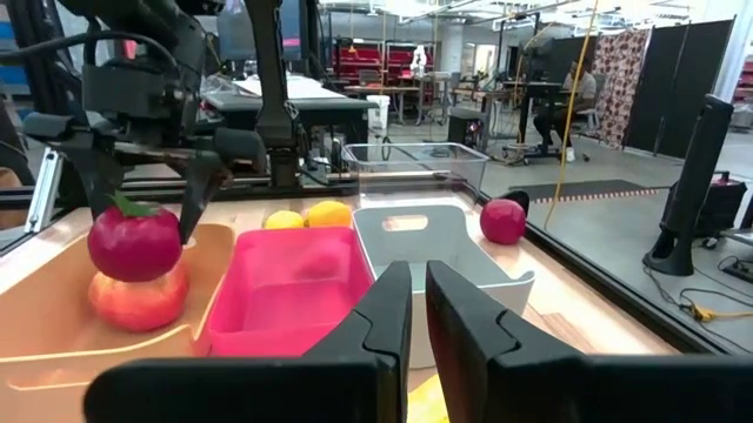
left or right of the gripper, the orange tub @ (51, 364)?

Left.

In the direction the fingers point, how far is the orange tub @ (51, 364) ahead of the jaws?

Approximately 0.074 meters.

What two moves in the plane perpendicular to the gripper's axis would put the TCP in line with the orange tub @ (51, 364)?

Left 0.198 meters, down 0.099 meters.

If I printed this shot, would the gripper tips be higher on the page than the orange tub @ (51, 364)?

Yes.

